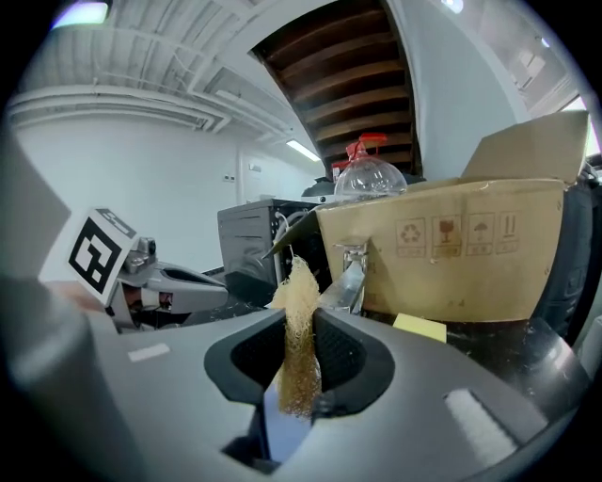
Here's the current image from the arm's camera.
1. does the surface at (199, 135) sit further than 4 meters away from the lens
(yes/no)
No
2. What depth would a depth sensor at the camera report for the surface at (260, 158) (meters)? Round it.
2.61 meters
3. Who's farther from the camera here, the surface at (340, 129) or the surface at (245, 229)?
The surface at (340, 129)
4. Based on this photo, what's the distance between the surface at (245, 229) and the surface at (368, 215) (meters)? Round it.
0.60 meters
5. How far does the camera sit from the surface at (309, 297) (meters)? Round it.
0.10 meters
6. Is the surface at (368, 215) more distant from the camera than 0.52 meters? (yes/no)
No
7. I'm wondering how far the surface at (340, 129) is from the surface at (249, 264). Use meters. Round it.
1.75 meters
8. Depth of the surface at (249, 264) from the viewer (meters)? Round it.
0.71 meters
